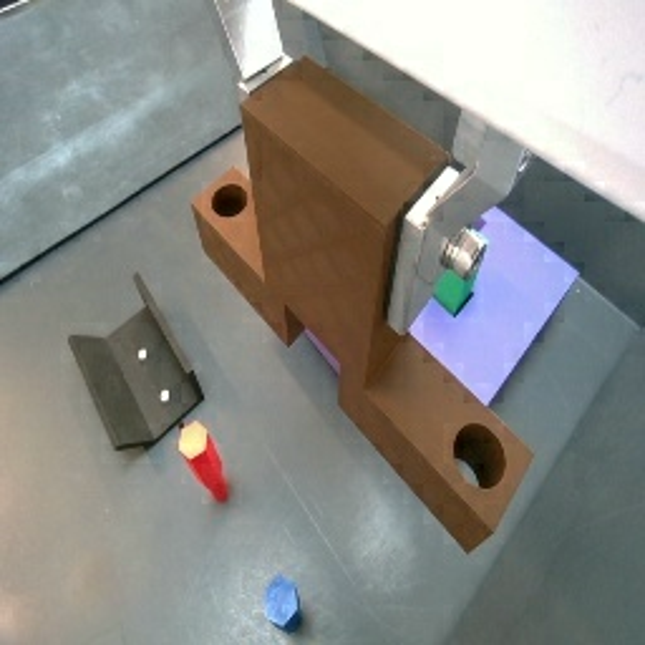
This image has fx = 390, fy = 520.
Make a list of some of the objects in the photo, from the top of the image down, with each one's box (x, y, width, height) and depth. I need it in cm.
1. purple square plate: [411, 209, 166, 197], 40.3 cm
2. green block: [433, 270, 43, 45], 37.6 cm
3. black angled bracket: [68, 275, 136, 176], 41.7 cm
4. red hexagonal peg: [179, 421, 50, 80], 28.8 cm
5. blue hexagonal peg: [265, 574, 37, 58], 24.5 cm

